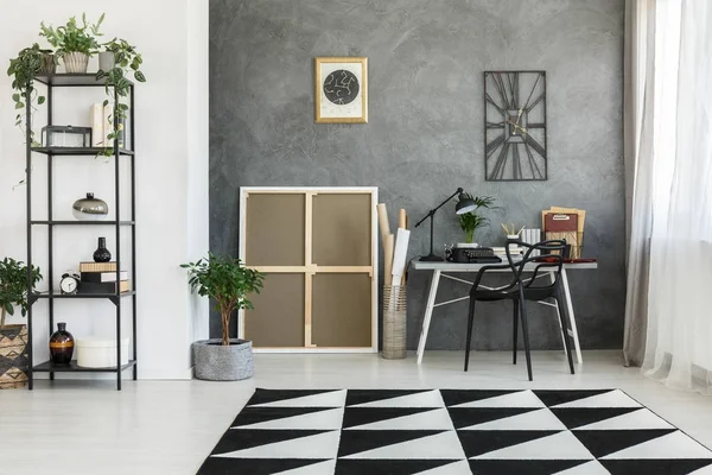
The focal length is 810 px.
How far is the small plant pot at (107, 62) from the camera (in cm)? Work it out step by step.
Edge pixels: (106, 50), (106, 72)
Physical size ~ 12.9 cm
Size in pixels = 72 - 50 = 22 px
Distance = focal length * physical size / size in pixels = 810 * 12.9 / 22 = 475.0 cm
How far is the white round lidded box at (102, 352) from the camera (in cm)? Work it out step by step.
Edge pixels: (74, 351), (129, 351)
Physical size ~ 32.5 cm
Size in pixels = 129 - 74 = 55 px
Distance = focal length * physical size / size in pixels = 810 * 32.5 / 55 = 478.6 cm
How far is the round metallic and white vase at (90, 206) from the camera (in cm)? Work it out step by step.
Edge pixels: (72, 206), (108, 206)
Physical size ~ 22.0 cm
Size in pixels = 108 - 72 = 36 px
Distance = focal length * physical size / size in pixels = 810 * 22.0 / 36 = 495.0 cm
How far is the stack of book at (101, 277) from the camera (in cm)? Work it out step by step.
Edge pixels: (79, 277), (130, 277)
Physical size ~ 30.4 cm
Size in pixels = 130 - 79 = 51 px
Distance = focal length * physical size / size in pixels = 810 * 30.4 / 51 = 482.8 cm
